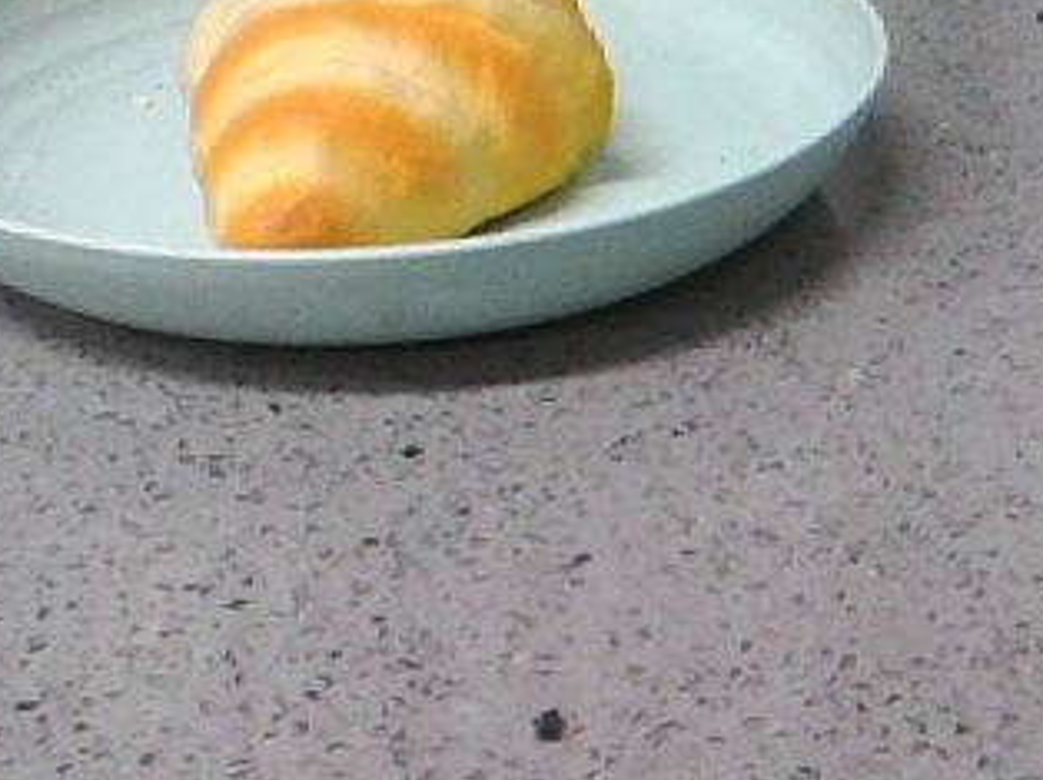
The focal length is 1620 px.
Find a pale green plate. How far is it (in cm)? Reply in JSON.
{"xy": [725, 137], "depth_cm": 34.4}
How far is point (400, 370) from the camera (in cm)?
27.6
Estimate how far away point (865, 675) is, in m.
0.209
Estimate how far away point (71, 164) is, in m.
0.338
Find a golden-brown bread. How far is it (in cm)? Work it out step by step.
Position in the image: (396, 71)
Edge pixels: (188, 99), (604, 47)
Apparent span = sqrt((604 - 188)^2 + (99 - 47)^2) = 419 px
Actual span: about 7.9 cm
Depth = focal length * actual span / apparent span = 1620 * 7.9 / 419 = 30.5 cm
